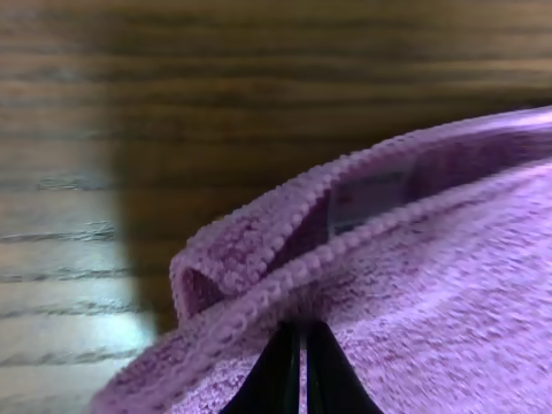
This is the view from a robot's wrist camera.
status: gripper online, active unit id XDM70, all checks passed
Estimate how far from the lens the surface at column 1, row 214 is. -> 87 mm
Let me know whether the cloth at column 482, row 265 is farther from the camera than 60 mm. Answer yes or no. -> yes
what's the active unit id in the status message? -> XDM70
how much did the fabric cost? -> i can't tell its price from a photo.
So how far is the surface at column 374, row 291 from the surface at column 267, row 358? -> 35 mm
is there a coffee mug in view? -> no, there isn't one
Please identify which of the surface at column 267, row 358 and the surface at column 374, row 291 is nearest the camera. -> the surface at column 267, row 358
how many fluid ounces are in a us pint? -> there are 16 us fluid ounces in a us pint.
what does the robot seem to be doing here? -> it looks like it's reaching in to grab or fold some fabric on a wooden surface.
